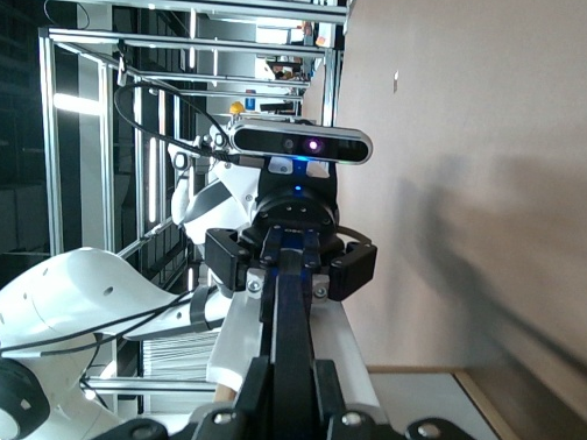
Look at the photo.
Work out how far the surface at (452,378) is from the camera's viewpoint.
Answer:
~0.361 m
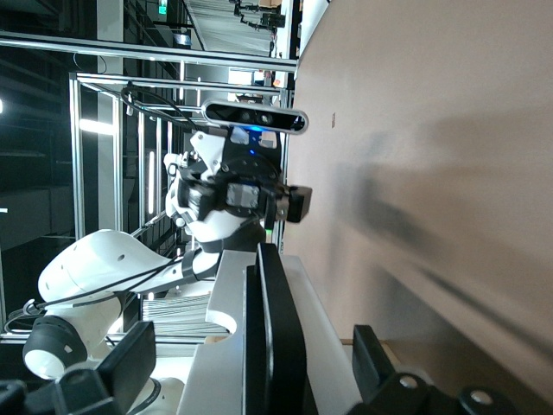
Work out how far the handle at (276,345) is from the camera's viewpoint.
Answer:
~0.131 m
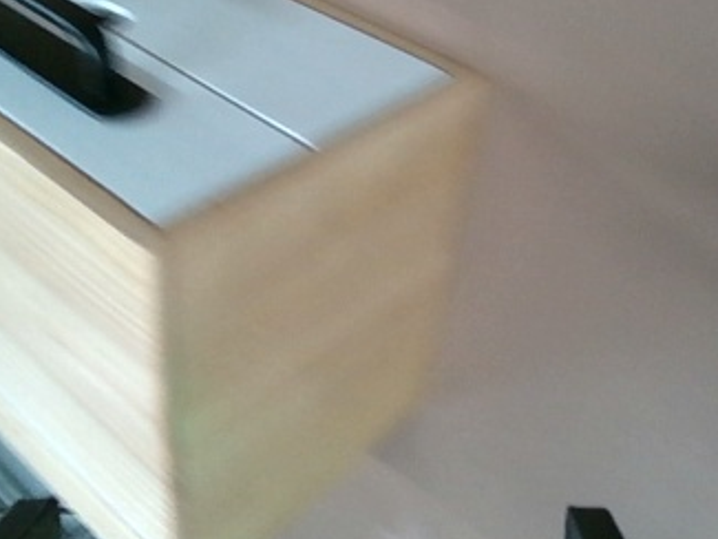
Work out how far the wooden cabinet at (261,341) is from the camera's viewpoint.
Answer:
~0.378 m
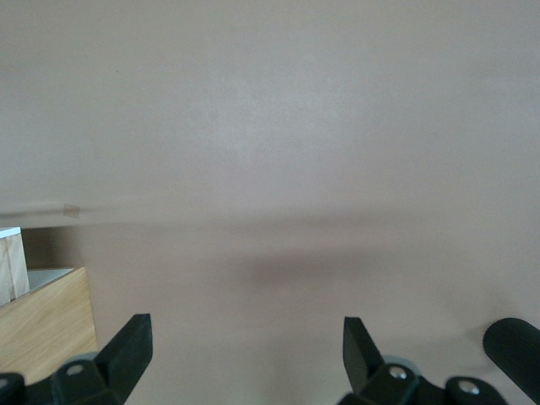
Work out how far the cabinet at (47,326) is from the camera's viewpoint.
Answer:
~0.492 m
